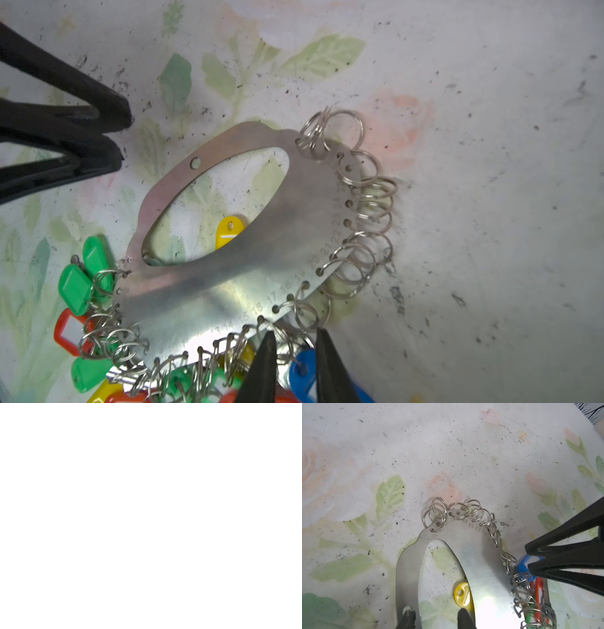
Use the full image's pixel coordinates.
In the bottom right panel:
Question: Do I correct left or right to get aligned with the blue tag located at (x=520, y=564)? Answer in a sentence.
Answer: The side of the gripper that the blue tag located at (x=520, y=564) is on is the right.

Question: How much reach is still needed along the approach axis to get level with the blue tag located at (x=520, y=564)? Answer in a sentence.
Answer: Projected onto the approach axis, the distance from the fingertips to the blue tag located at (x=520, y=564) comes to 3.4 in.

